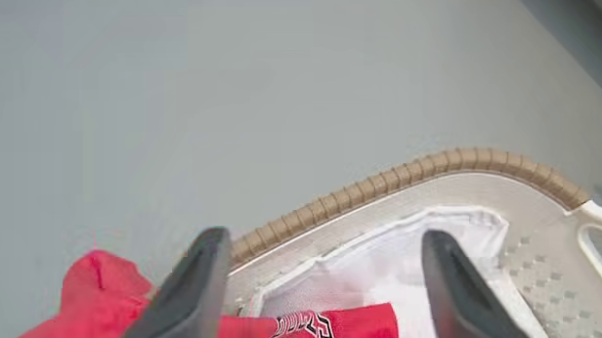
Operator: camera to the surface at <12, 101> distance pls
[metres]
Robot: Roughly 0.418 metres
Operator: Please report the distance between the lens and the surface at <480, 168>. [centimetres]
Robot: Roughly 23.8 centimetres
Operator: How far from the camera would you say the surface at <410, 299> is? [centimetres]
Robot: Roughly 30.5 centimetres
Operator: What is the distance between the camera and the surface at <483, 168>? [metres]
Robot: Roughly 0.238 metres
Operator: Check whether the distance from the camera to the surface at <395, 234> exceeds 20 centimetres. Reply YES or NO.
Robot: YES
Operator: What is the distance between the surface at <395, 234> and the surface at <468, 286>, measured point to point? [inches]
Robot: Roughly 7.4 inches
